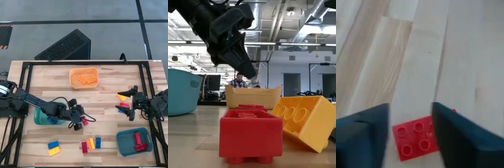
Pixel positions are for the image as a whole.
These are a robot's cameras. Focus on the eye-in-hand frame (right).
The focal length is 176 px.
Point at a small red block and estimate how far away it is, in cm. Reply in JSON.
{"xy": [415, 138], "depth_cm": 15.7}
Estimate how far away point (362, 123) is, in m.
0.07
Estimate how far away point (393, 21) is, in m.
0.23
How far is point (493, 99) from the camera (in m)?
0.19
